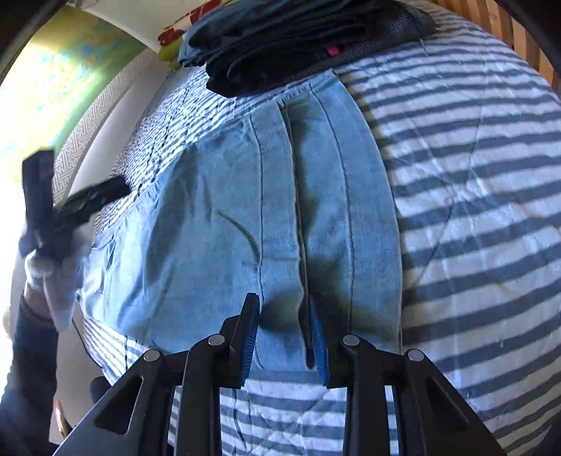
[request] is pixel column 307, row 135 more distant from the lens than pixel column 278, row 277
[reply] Yes.
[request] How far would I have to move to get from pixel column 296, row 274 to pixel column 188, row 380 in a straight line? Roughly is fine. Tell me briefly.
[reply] Roughly 10 centimetres in a straight line.
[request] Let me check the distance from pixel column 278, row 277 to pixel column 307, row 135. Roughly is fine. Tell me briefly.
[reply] Around 12 centimetres.
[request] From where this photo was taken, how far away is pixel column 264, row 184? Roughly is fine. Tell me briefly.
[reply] I'd estimate 18 centimetres.
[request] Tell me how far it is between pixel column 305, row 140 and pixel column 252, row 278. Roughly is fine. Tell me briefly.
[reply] About 12 centimetres apart.
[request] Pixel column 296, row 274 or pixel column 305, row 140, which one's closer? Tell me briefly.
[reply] That's pixel column 296, row 274.
